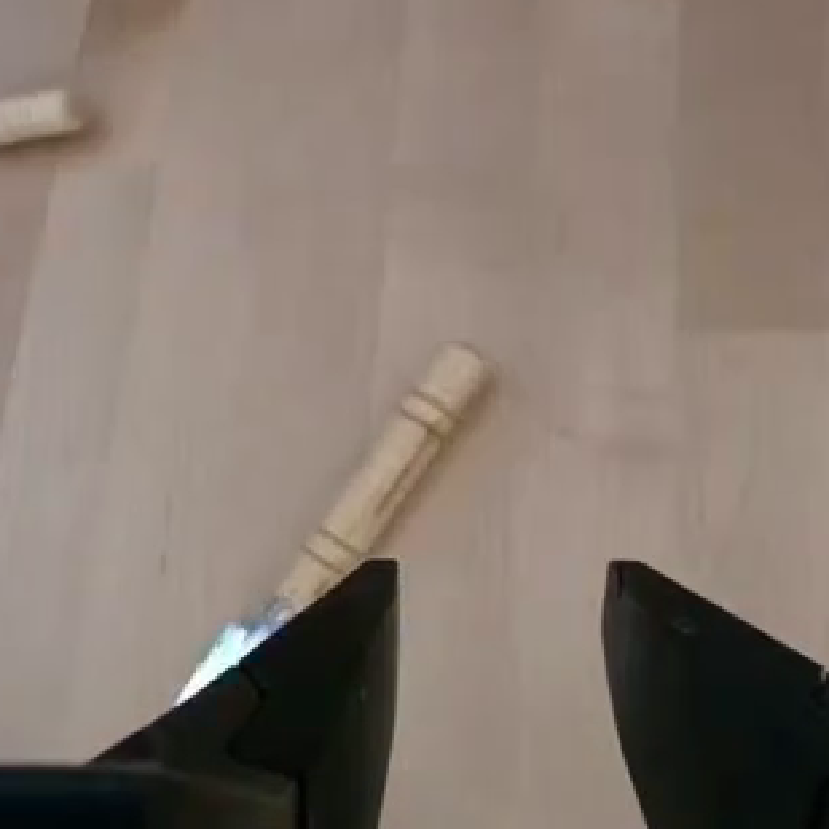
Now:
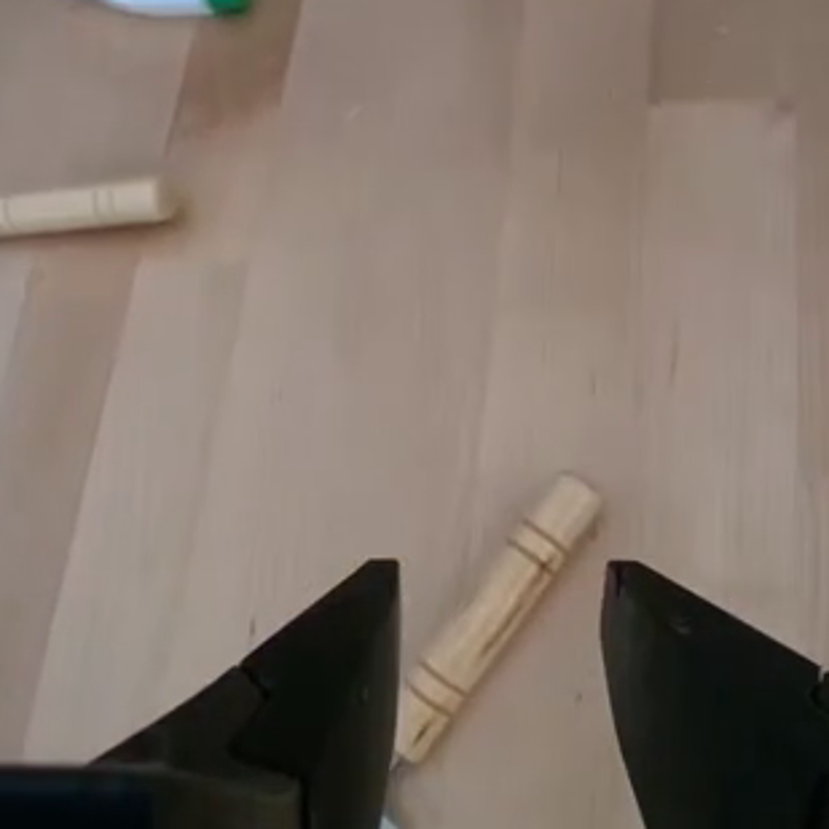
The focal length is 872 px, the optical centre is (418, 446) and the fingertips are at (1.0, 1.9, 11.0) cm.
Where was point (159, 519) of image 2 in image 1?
[79, 421]
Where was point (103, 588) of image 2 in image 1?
[27, 491]
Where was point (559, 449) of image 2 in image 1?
[453, 324]
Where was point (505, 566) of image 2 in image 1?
[396, 433]
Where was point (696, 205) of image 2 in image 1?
[581, 84]
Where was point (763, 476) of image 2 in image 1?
[642, 337]
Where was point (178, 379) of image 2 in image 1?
[94, 285]
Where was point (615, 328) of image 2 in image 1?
[504, 207]
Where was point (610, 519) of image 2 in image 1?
[499, 385]
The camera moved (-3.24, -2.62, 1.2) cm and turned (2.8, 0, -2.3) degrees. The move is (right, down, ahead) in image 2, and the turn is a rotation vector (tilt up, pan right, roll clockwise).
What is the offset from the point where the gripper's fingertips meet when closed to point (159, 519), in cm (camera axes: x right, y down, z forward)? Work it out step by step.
Same point in image 1: (79, 421)
Lens distortion: small
Without the rotation = (79, 421) rotated by (-2.8, 0, 2.3) degrees = (80, 450)
Shift in x = 80 - 159 = -79 px
Pixels from centre = 80 - 418 = -338 px
Depth = (focal length * move right - pixels from centre * move ahead) / shift = (872 * (-3.24) - (-338) * 1.2) / (-79) = (-2825.28 - (-405.6)) / (-79) = -2419.68 / (-79) = 30.6 cm
Right of the camera = (x - centre x) * depth / focal length = (159 - 418) * 30.6 / 872 = -9.1 cm
Down from the camera = (y - centre y) * depth / focal length = (519 - 446) * 30.6 / 872 = 2.6 cm
Offset = (right, down, depth) - fingertips = (-9.1, 2.6, 30.6) - (1.0, 1.9, 11.0) = (-10.1, 0.7, 19.6) cm
Is that point where the fingertips would close? no
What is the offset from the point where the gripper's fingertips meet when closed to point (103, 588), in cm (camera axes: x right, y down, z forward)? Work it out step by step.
Same point in image 1: (27, 491)
Lens distortion: small
Without the rotation = (27, 491) rotated by (-2.8, 0, 2.3) degrees = (23, 518)
Shift in x = 23 - 103 = -80 px
Pixels from centre = 23 - 418 = -395 px
Depth = (focal length * move right - pixels from centre * move ahead) / shift = (872 * (-3.24) - (-395) * 1.2) / (-80) = (-2825.28 - (-474)) / (-80) = -2351.28 / (-80) = 29.4 cm
Right of the camera = (x - centre x) * depth / focal length = (103 - 418) * 29.4 / 872 = -10.6 cm
Down from the camera = (y - centre y) * depth / focal length = (588 - 446) * 29.4 / 872 = 4.8 cm
Offset = (right, down, depth) - fingertips = (-10.6, 4.8, 29.4) - (1.0, 1.9, 11.0) = (-11.6, 2.9, 18.4) cm
Is that point where the fingertips would close? no
